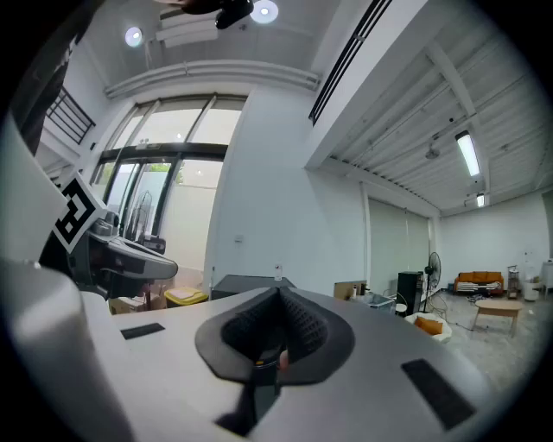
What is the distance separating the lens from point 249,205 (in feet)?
5.543

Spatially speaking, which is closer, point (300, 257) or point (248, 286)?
point (248, 286)

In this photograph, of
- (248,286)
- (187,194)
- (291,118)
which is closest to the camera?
(248,286)

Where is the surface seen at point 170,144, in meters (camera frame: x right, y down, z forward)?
(-2.037, -1.394, 1.797)

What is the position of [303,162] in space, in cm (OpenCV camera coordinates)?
(39.5, -92.0, 199.8)

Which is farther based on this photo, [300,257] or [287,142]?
[287,142]

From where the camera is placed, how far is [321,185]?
77.79 inches

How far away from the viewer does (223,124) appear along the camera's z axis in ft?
7.142

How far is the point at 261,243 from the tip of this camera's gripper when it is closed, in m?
1.551

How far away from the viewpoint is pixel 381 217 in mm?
2349

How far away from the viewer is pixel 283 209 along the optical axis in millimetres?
1768

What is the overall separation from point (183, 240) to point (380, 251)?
353.2 cm

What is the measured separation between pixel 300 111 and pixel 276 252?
9.345 ft

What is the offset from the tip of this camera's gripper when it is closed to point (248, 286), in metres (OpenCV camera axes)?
(-0.235, 0.471, 0.819)

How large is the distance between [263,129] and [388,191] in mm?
2843

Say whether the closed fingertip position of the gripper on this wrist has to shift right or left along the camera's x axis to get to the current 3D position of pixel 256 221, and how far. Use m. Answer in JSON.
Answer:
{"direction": "left", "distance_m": 0.296}

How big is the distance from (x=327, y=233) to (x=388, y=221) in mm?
1823

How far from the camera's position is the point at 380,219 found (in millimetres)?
2335

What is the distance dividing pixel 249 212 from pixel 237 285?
3.156 ft

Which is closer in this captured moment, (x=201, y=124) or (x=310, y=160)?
(x=310, y=160)

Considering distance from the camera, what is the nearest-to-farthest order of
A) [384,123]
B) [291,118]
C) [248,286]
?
[248,286] → [384,123] → [291,118]

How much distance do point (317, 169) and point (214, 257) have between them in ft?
6.574

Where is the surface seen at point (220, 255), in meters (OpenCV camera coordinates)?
(-0.728, 0.461, 1.492)

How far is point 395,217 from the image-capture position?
2.471 m

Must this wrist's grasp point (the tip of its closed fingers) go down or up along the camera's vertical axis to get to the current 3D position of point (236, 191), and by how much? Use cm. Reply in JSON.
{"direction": "up", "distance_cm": 43.2}

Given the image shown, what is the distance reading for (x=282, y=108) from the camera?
7.287 ft

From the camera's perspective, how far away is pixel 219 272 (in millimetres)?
1444
